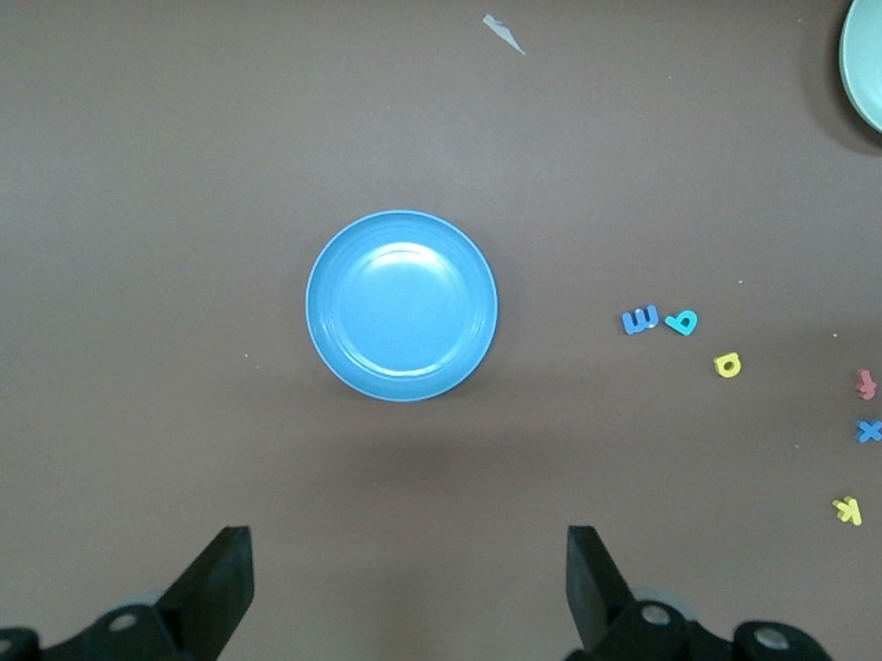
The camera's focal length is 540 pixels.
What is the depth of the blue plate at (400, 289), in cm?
56.0
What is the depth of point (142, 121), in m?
0.550
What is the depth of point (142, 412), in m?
0.593
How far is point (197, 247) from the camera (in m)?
0.567
